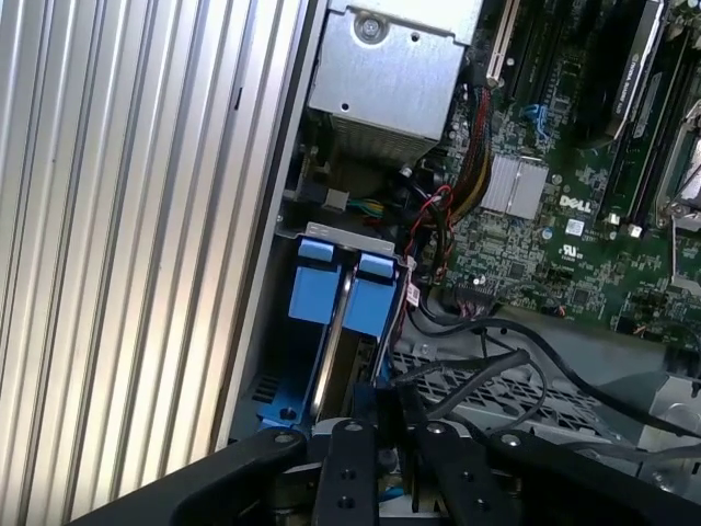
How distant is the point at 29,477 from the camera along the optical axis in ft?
1.263

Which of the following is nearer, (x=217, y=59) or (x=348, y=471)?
(x=348, y=471)

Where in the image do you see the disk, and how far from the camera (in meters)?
[330,294], 0.217 meters

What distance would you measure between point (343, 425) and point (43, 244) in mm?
367

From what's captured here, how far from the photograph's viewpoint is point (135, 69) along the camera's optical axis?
1.145ft

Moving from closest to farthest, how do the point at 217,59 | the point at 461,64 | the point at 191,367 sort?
the point at 461,64
the point at 217,59
the point at 191,367

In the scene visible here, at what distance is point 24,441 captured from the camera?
38.1 cm

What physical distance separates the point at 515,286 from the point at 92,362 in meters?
0.368

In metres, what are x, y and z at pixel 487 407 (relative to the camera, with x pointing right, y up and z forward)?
(0.095, -0.095, 0.296)

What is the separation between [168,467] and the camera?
1.277ft

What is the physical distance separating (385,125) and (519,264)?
0.209 meters

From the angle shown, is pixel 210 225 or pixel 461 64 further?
pixel 210 225

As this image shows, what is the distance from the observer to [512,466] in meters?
0.095

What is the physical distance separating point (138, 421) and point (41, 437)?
0.288ft

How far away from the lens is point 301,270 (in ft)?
0.704

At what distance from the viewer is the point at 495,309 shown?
367mm

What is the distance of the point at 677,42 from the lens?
32.1 cm

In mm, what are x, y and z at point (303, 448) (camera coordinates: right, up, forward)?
(-11, -42, 102)
